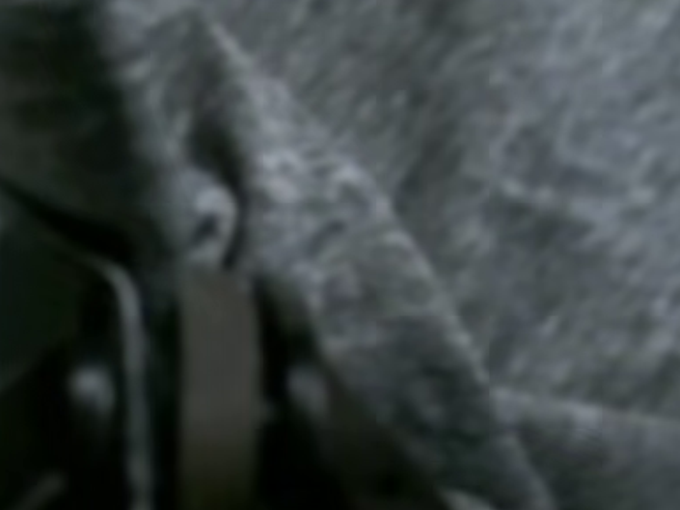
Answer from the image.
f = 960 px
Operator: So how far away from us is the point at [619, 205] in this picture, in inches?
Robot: approx. 7.6 in
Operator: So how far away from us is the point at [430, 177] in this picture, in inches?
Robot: approx. 7.1 in
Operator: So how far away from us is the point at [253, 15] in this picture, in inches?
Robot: approx. 6.8 in
